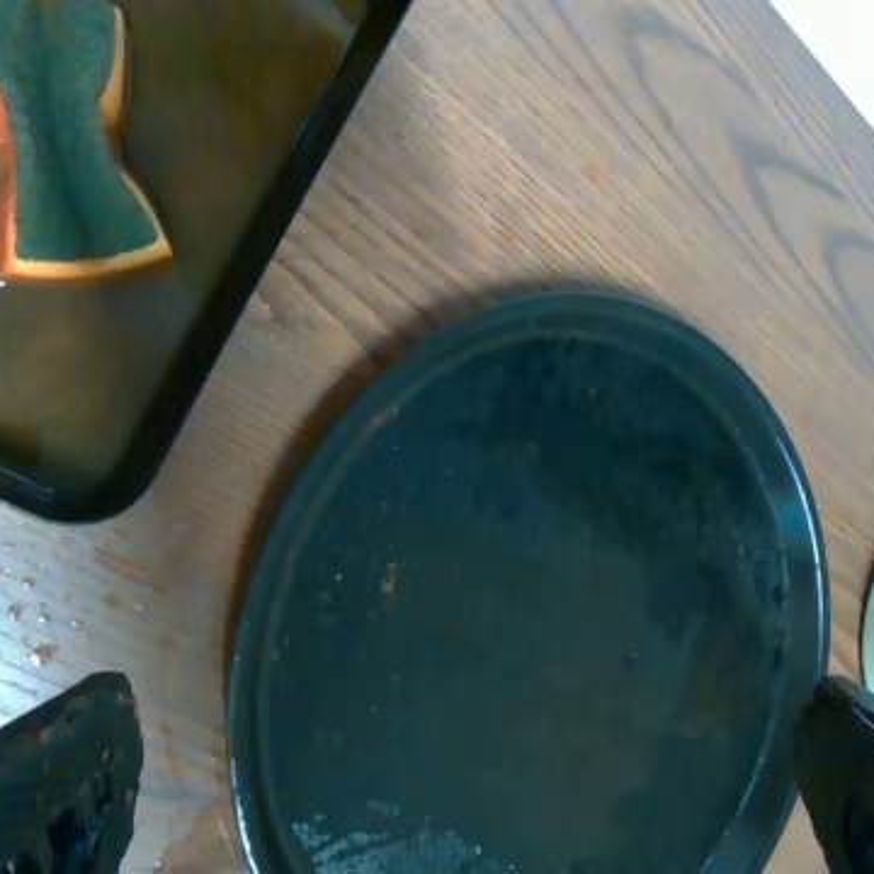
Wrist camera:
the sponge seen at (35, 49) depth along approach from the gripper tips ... 8 in
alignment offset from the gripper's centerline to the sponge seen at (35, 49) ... left: 6 in / up: 3 in
